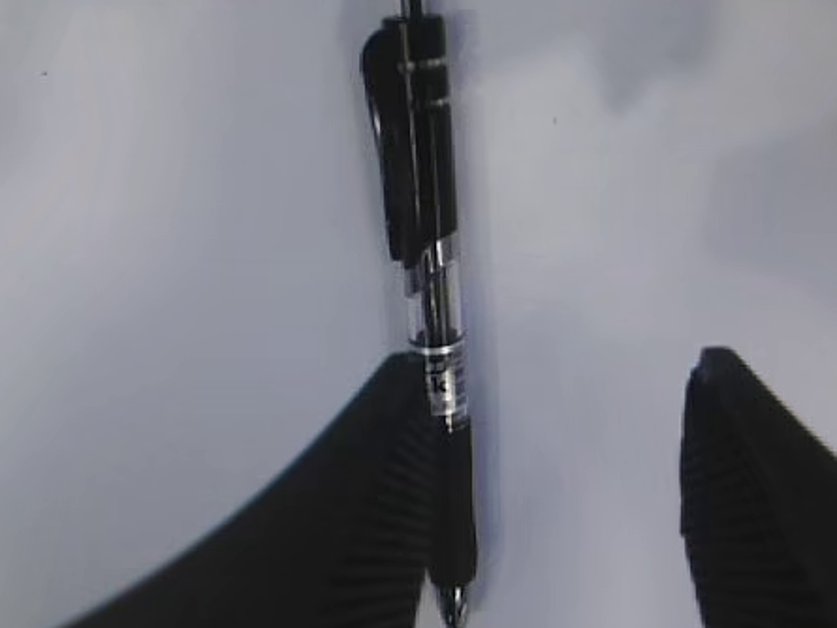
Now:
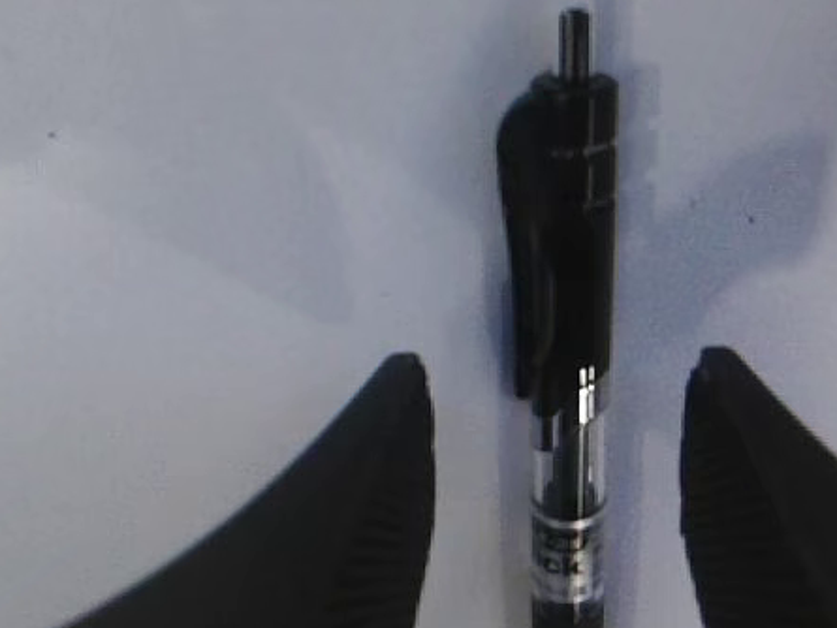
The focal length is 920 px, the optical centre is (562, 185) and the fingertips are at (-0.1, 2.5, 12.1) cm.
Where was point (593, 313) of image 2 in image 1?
[438, 181]
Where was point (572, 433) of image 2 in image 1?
[432, 276]
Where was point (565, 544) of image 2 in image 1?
[432, 367]
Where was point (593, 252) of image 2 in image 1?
[434, 136]
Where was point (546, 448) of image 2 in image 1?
[415, 293]
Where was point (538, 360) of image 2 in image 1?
[404, 226]
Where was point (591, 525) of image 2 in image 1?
[453, 352]
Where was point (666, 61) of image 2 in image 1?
[484, 4]
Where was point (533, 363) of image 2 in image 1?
[400, 230]
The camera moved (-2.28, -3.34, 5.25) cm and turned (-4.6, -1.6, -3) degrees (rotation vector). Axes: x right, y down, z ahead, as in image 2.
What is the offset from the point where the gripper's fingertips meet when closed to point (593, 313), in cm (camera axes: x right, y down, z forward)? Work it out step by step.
Match in image 1: (438, 181)
Lens distortion: small
Without the rotation = (438, 181) rotated by (4.6, 1.6, 3) degrees = (466, 101)
Shift in y = 101 - 313 = -212 px
Pixels from centre = 101 - 185 = -84 px
Depth = (focal length · move down - pixels from centre · move ahead) / shift = (920 · (-3.34) - (-84) · 5.25) / (-212) = (-3072.8 - (-441)) / (-212) = -2631.8 / (-212) = 12.4 cm
Right of the camera = (x - centre x) · depth / focal length = (593 - 562) · 12.4 / 920 = 0.4 cm
Down from the camera = (y - centre y) · depth / focal length = (313 - 185) · 12.4 / 920 = 1.7 cm
From the fingertips = (right, down, depth) - fingertips = (0.4, 1.7, 12.4) - (-0.1, 2.5, 12.1) = (0.5, -0.8, 0.3) cm
Between the fingers? maybe
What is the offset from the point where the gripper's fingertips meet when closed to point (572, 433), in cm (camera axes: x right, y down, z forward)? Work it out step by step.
Match in image 1: (432, 276)
Lens distortion: small
Without the rotation = (432, 276) rotated by (4.6, 1.6, 3) degrees = (456, 195)
Shift in y = 195 - 433 = -238 px
Pixels from centre = 195 - 185 = 10 px
Depth = (focal length · move down - pixels from centre · move ahead) / shift = (920 · (-3.34) - 10 · 5.25) / (-238) = (-3072.8 - 52.5) / (-238) = -3125.3 / (-238) = 13.1 cm
Right of the camera = (x - centre x) · depth / focal length = (572 - 562) · 13.1 / 920 = 0.1 cm
Down from the camera = (y - centre y) · depth / focal length = (433 - 185) · 13.1 / 920 = 3.5 cm
From the fingertips = (right, down, depth) - fingertips = (0.1, 3.5, 13.1) - (-0.1, 2.5, 12.1) = (0.2, 1.0, 1.0) cm
Between the fingers? maybe
